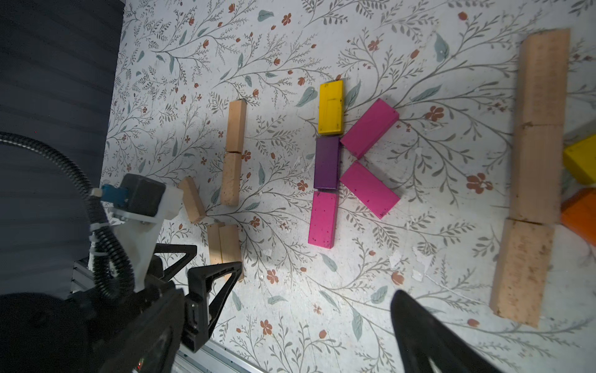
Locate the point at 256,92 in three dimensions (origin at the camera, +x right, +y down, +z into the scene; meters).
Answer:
(-0.050, -0.132, 0.331)

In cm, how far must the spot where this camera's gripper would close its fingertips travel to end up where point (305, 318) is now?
19.9

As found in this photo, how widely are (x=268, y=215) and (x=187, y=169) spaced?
190 millimetres

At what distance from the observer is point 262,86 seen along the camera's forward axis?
1.072 feet

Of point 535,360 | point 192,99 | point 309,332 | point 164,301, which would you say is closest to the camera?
point 164,301

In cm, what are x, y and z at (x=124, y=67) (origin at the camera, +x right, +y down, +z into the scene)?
(-41.8, -27.2, 53.1)

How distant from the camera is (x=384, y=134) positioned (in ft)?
0.787

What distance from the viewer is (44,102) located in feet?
1.612

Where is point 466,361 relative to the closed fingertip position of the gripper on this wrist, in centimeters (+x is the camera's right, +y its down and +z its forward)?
(4.9, -0.4, -3.7)

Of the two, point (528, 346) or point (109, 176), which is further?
point (109, 176)

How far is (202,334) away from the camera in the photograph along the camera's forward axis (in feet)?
0.633

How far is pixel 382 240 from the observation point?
0.758ft

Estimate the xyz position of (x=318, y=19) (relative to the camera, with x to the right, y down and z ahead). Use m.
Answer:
(0.042, -0.214, 0.293)

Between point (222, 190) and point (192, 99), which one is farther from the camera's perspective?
point (192, 99)

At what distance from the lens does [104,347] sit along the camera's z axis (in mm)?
64

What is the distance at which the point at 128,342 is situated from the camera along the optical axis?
0.214 ft

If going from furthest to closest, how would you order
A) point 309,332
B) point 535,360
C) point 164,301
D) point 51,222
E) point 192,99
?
1. point 51,222
2. point 192,99
3. point 309,332
4. point 535,360
5. point 164,301

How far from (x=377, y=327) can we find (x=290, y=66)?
1.079ft

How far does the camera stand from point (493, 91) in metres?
0.200

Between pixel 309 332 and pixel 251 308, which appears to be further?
pixel 251 308

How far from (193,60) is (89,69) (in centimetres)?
37.8

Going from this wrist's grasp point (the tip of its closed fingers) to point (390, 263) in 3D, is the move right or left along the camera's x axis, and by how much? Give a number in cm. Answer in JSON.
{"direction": "right", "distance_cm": 11.0}

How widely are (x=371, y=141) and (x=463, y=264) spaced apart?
14.2 cm

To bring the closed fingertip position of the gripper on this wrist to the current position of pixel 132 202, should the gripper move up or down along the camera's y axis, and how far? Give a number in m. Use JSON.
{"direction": "up", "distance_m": 0.035}

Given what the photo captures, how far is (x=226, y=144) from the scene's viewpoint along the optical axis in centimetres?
33.1

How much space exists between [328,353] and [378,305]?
0.273 ft

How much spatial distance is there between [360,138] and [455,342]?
200mm
